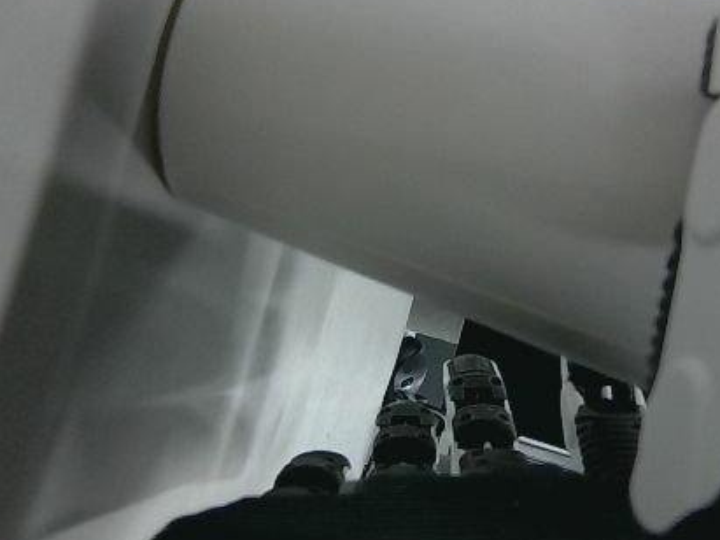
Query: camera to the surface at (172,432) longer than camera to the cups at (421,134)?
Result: Yes
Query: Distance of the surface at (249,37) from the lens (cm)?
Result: About 12.7 cm
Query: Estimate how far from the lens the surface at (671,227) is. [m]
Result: About 0.104 m
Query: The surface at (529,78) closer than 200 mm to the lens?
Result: Yes
